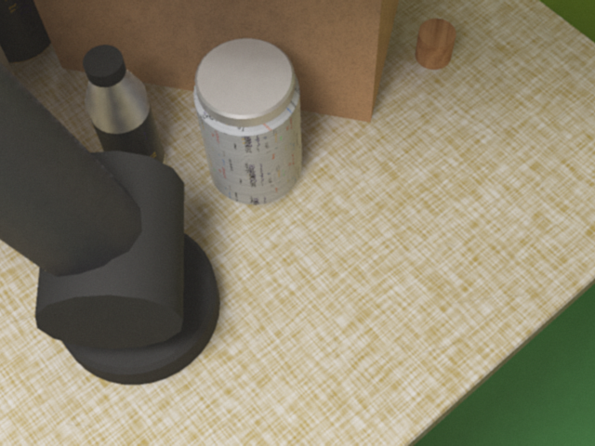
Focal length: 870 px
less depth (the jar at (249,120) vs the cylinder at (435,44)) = jar
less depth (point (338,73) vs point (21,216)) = point (21,216)
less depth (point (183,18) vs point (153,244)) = point (153,244)
